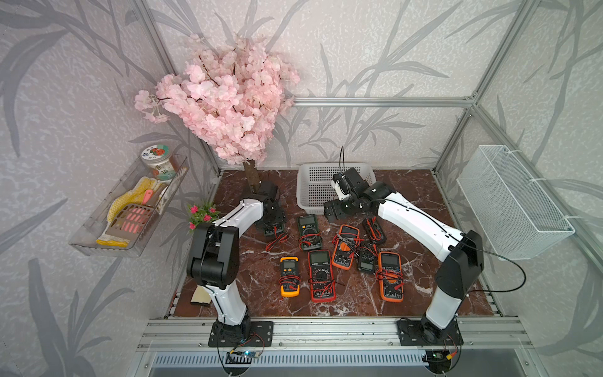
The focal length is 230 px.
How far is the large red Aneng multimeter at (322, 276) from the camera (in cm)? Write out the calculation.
Edges: (319, 249), (324, 302)
Physical size ≈ 18.8 cm
Size in the image = √((324 - 319)² + (302 - 249)²) = 53 px
Distance = focal length · physical size / size in the image = 230 · 18.8 / 53 = 81.6 cm
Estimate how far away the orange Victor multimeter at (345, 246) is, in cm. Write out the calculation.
Edges: (339, 267), (351, 224)
Physical size ≈ 17.8 cm
Size in the image = √((351 - 339)² + (267 - 224)²) = 45 px
Distance = focal length · physical size / size in the image = 230 · 17.8 / 45 = 91.0 cm
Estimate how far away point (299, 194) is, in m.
0.995
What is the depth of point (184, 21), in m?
0.761
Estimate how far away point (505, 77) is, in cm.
83.3
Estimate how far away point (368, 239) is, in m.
0.967
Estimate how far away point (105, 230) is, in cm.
60.3
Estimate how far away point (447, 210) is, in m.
1.079
